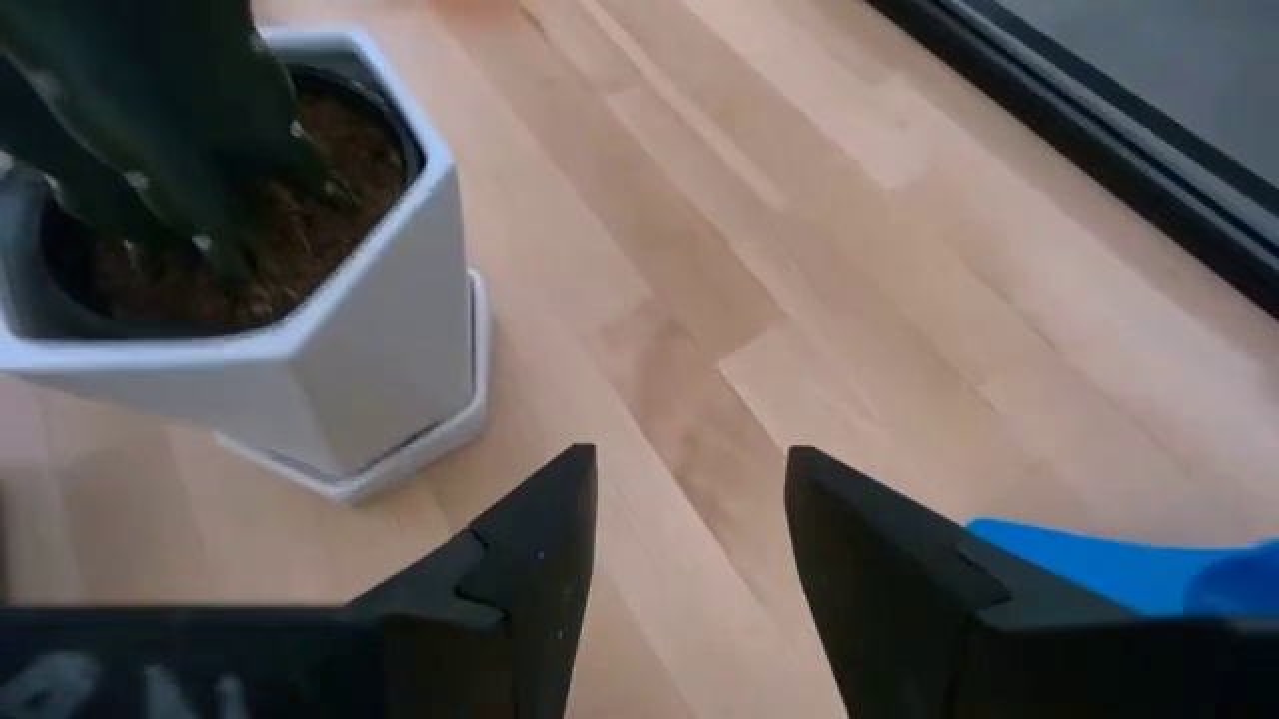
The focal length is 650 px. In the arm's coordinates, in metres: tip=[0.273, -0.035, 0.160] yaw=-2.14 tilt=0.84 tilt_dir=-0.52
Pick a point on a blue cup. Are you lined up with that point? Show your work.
Blue cup: pixel (1130, 560)
Spot straight below the gripper: (691, 598)
Gap right in the picture: about 0.165 m
Gap up in the picture: about 0.009 m
Picture right, in the arm's axes = (cos(yaw), sin(yaw)) = (cos(-2.14), sin(-2.14)) = (-0.539, -0.842)
Picture up, in the arm's axes = (-sin(yaw), cos(yaw)) = (0.842, -0.539)
Move = gap right * picture right + gap up * picture up = 0.165 * (-0.539, -0.842) + 0.009 * (0.842, -0.539) = (-0.081, -0.144) m
Target = tip + move = (0.273, -0.035) + (-0.081, -0.144) = (0.192, -0.179) m
Length of the move = sqrt((-0.081)^2 + (-0.144)^2) = 0.165 m
Lined up (within 0.02 m)? 0.165 >= 0.02, so no
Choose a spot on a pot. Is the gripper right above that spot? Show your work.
Pot: pixel (280, 380)
Spot straight below the gripper: (691, 598)
Gap right in the picture: about -0.110 m
Gap up in the picture: about 0.040 m
Picture right, in the arm's axes = (cos(yaw), sin(yaw)) = (cos(-2.14), sin(-2.14)) = (-0.539, -0.842)
Picture up, in the arm's axes = (-sin(yaw), cos(yaw)) = (0.842, -0.539)
Move = gap right * picture right + gap up * picture up = -0.110 * (-0.539, -0.842) + 0.040 * (0.842, -0.539) = (0.093, 0.071) m
Target = tip + move = (0.273, -0.035) + (0.093, 0.071) = (0.366, 0.036) m
Length of the move = sqrt(0.093^2 + 0.071^2) = 0.117 m
Lined up (within 0.02 m)? 0.117 >= 0.02, so no
